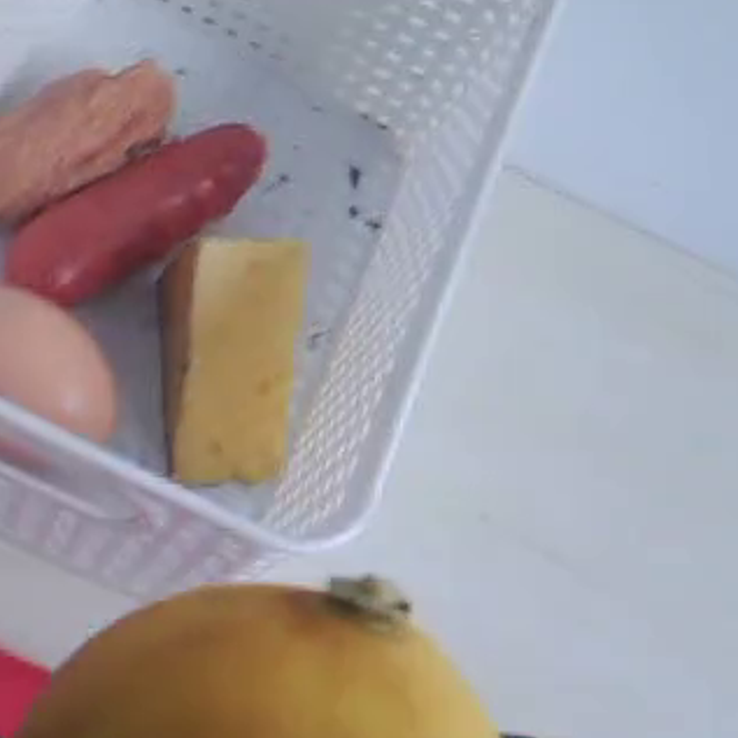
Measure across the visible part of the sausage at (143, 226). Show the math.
Physical span ~ 2.8 cm
Edges: (114, 172), (161, 258)
Span in the image = sqrt((161 - 114)**2 + (258 - 172)**2) = 98 px
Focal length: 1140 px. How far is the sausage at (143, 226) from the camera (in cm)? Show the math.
Distance = focal length * physical span / span in the image = 1140 * 2.8 / 98 = 32.6 cm
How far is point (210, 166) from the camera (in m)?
0.34
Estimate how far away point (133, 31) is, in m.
0.39
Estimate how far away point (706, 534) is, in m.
0.39
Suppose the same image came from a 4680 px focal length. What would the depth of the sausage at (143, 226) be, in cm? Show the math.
Distance = focal length * physical span / span in the image = 4680 * 2.8 / 98 = 133.7 cm
